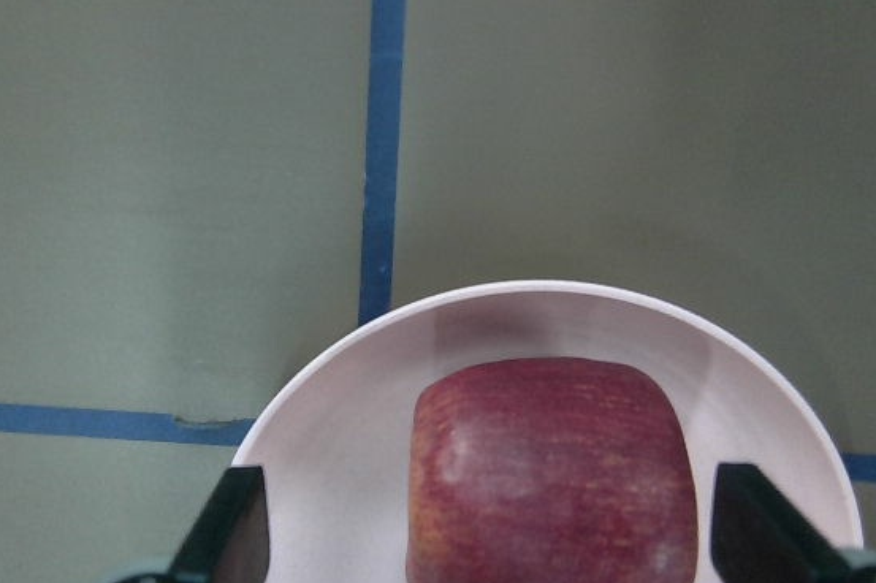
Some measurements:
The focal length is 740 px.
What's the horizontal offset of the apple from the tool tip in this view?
14 mm right, more or less.

